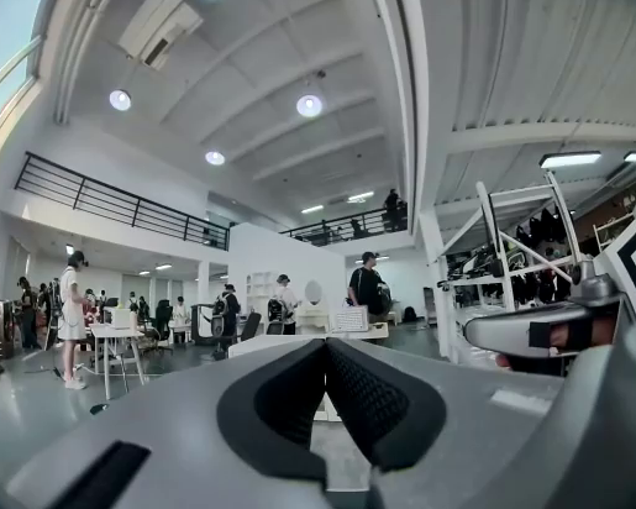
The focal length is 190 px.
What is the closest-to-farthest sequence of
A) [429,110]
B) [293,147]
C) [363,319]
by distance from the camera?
[429,110] → [363,319] → [293,147]

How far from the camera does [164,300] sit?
10.831 ft

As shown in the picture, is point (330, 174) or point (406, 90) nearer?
point (406, 90)

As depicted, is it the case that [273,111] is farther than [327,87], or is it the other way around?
[273,111]

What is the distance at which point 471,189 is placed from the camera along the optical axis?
8.630 feet

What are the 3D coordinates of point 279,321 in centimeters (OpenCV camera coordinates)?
(-62.3, 109.7, 293.1)

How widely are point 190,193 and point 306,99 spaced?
433.0 cm

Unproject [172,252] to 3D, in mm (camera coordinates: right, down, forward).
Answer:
(-3913, -11, 4324)

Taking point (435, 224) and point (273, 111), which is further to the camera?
point (273, 111)

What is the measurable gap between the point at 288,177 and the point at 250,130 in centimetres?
242.2

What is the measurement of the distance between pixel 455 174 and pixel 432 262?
1412mm

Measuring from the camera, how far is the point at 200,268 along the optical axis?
199.39 inches

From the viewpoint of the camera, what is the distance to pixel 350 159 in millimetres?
6289

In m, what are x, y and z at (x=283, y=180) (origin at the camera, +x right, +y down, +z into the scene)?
(-1.438, -3.011, 7.265)

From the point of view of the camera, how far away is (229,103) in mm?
3985

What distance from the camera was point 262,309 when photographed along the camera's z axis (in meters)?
4.760

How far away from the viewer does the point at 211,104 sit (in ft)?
12.731

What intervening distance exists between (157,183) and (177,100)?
92.05 inches

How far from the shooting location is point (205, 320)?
4.354m

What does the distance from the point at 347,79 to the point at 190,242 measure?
6.160 meters

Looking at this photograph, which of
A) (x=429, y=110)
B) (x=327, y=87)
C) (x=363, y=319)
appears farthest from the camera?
(x=327, y=87)

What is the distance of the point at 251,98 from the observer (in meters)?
3.964

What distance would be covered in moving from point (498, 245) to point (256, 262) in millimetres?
5196
